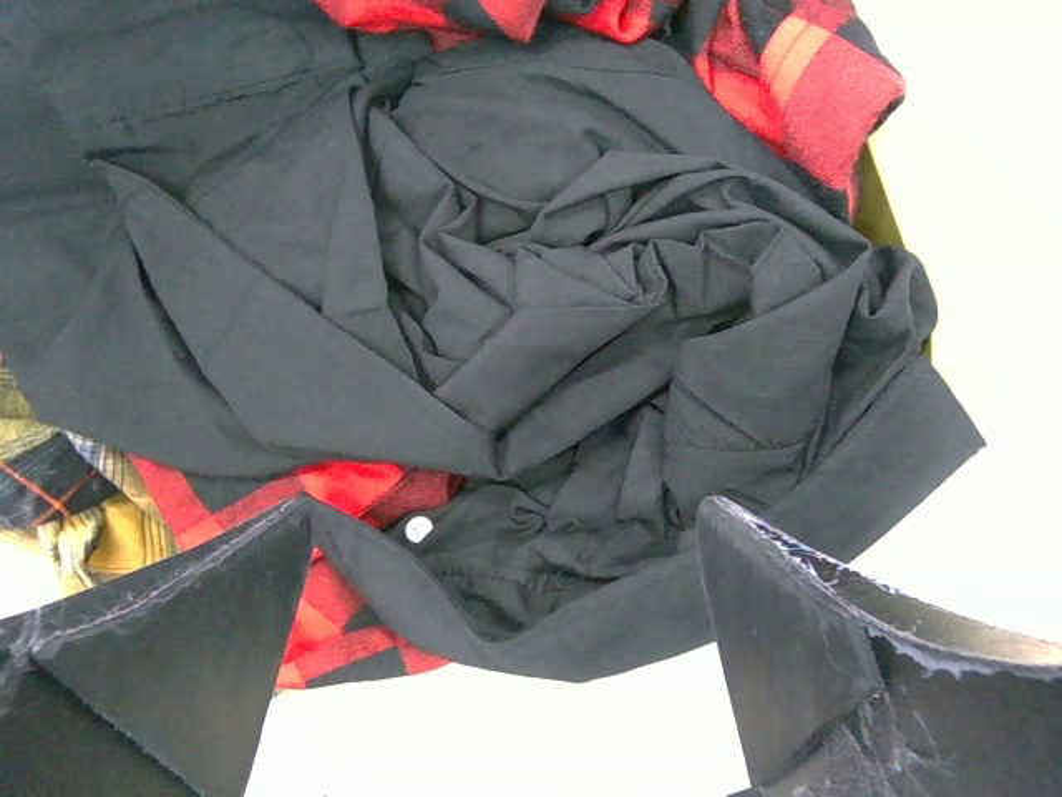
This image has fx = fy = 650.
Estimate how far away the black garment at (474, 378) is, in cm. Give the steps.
Real span ≈ 22.3 cm
Endpoints: (447, 654), (508, 44)
Span in the image = √((508 − 447)² + (654 − 44)²) = 613 px
Distance = focal length × real span / span in the image = 650 × 22.3 / 613 = 23.6 cm
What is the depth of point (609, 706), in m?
0.413
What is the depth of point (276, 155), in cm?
24.4
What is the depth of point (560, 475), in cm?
27.9
